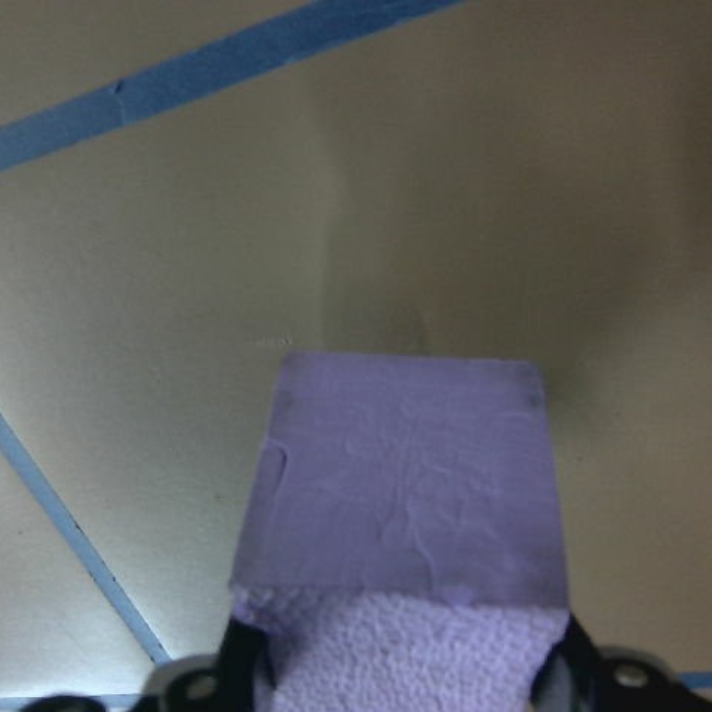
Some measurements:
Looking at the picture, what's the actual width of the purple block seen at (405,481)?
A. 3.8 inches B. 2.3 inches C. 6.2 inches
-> B
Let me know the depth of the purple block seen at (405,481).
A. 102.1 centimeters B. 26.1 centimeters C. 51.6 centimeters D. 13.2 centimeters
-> D
